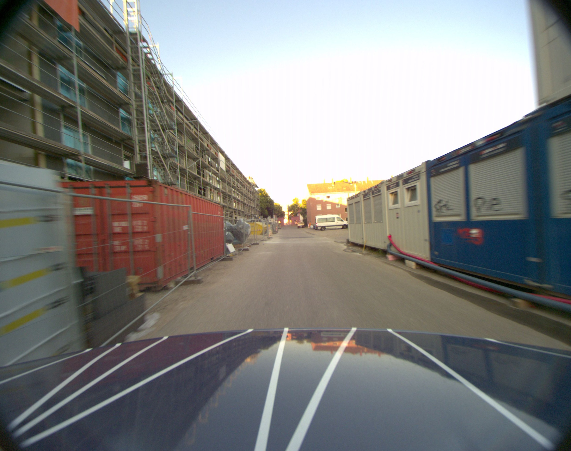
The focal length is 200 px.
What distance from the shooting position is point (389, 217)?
25.1 feet

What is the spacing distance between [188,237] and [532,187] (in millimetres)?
6949

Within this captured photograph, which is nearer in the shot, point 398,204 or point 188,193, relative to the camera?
point 398,204

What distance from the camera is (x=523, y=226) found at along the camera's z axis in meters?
3.35

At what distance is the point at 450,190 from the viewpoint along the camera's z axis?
4768 mm

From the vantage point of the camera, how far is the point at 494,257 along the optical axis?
3838mm

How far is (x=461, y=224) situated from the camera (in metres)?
4.56

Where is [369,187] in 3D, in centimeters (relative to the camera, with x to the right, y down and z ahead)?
(2324, -1134, 5658)

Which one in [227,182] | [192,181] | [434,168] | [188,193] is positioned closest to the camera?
[434,168]

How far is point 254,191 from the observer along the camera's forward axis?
55031 millimetres

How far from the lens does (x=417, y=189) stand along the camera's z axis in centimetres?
594

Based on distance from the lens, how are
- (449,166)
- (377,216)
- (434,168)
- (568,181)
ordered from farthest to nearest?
(377,216), (434,168), (449,166), (568,181)

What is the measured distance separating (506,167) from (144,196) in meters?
7.20

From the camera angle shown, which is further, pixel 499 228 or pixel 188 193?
pixel 188 193

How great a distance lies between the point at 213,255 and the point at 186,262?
3.40 metres

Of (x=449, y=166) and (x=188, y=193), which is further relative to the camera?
(x=188, y=193)

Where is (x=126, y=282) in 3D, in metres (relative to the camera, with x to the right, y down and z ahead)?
(-3.65, 1.24, 4.58)

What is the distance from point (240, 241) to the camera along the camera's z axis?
13656mm

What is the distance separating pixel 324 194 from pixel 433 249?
51.5m

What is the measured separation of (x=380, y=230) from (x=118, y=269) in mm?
8796

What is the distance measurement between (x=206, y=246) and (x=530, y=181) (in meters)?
8.58

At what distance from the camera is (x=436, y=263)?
529 centimetres

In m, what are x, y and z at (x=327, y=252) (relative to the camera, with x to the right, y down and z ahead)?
(2.32, 1.38, 11.32)
